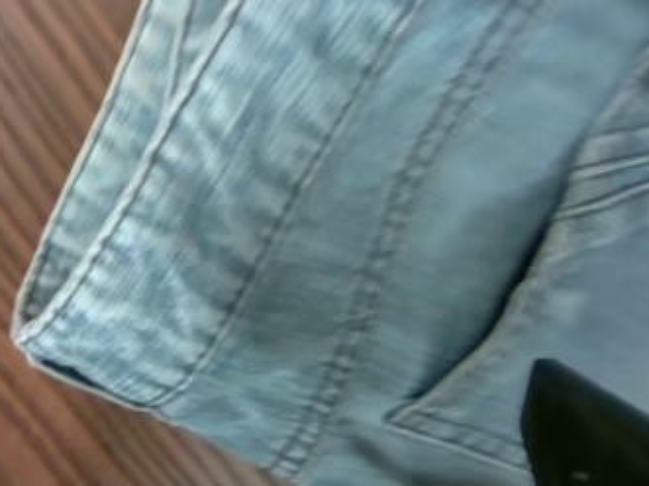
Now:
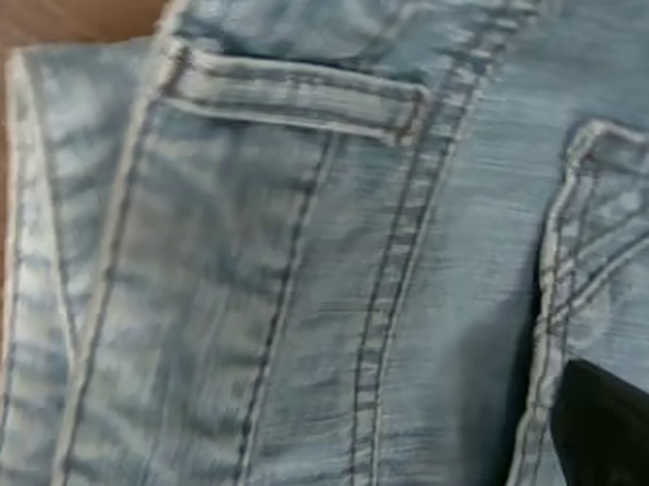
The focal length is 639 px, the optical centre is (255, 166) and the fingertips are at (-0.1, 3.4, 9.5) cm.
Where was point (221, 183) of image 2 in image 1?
out of view
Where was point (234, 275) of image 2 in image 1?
[327, 54]
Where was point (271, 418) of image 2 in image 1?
[317, 196]
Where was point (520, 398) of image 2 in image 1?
[523, 268]
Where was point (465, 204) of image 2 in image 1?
[529, 76]
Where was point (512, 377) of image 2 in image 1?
[521, 253]
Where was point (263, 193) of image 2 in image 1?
out of view
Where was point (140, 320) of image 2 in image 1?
[244, 62]
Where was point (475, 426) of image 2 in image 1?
[477, 288]
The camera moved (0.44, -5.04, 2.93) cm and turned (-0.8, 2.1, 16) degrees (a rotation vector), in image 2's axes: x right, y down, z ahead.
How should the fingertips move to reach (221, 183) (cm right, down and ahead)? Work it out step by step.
In image 1: out of view, so can't triangulate
Depth ≈ 12.4 cm
Right of the camera = (x − centre x) × depth / focal length = (221 − 255) × 12.4 / 639 = -0.7 cm
Down from the camera = (y − centre y) × depth / focal length = (183 − 166) × 12.4 / 639 = 0.3 cm
Offset = (right, down, depth) − fingertips = (-0.7, 0.3, 12.4) − (-0.1, 3.4, 9.5) = (-0.6, -3.1, 2.9) cm
Between the fingers? no
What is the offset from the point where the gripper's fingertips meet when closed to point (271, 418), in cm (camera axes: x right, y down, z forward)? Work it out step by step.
In image 1: (317, 196)
Lens distortion: small
Without the rotation = (317, 196) rotated by (0.8, -2.1, -16) degrees = (298, 172)
Disparity in y = 172 − 418 = -246 px
Pixels from centre = 172 − 166 = 6 px
Depth = (focal length × move down − pixels from centre × move ahead) / disparity = (639 × (-5.04) − 6 × 2.93) / (-246) = (-3220.56 − 17.58) / (-246) = -3238.14 / (-246) = 13.2 cm
Right of the camera = (x − centre x) × depth / focal length = (271 − 255) × 13.2 / 639 = 0.3 cm
Down from the camera = (y − centre y) × depth / focal length = (418 − 166) × 13.2 / 639 = 5.2 cm
Offset = (right, down, depth) − fingertips = (0.3, 5.2, 13.2) − (-0.1, 3.4, 9.5) = (0.4, 1.8, 3.7) cm
Between the fingers? no
